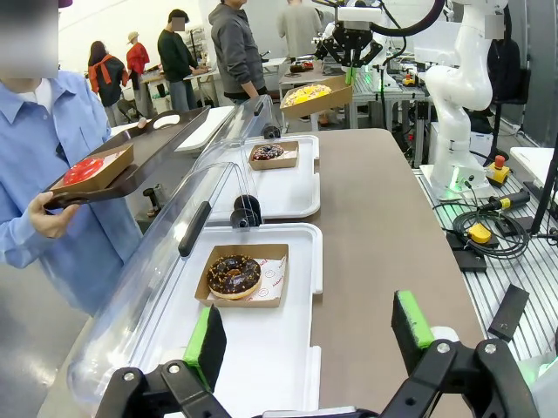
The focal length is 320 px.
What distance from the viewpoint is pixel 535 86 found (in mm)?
2582

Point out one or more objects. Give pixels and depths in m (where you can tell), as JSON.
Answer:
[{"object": "dark serving tray", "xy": [112, 178]}, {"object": "yellow sprinkled donut", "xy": [306, 94], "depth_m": 0.584}, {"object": "chocolate donut", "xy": [234, 274], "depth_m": 0.523}, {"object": "person", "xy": [39, 148], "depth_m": 0.491}, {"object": "red donut", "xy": [85, 169]}]

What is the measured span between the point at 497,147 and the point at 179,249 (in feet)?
11.97

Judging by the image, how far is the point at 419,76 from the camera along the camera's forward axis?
2.16 meters

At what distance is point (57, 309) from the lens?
165.9 centimetres

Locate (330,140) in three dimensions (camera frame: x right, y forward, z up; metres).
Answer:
(0.173, 1.024, 0.242)

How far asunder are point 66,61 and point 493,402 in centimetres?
647.5

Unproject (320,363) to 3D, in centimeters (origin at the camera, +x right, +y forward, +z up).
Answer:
(5.4, 37.6, -19.4)

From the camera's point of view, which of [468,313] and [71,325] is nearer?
[468,313]

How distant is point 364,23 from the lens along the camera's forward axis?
0.49 meters

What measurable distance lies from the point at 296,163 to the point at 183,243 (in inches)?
23.54

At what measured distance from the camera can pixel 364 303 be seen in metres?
0.47

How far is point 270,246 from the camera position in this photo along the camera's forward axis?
56.8cm

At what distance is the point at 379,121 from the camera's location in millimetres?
3058

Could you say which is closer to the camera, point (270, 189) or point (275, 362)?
point (275, 362)

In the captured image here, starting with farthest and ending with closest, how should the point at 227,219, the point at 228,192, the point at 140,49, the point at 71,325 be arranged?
1. the point at 140,49
2. the point at 71,325
3. the point at 228,192
4. the point at 227,219

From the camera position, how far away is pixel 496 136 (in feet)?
6.70

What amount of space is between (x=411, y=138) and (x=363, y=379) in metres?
2.73
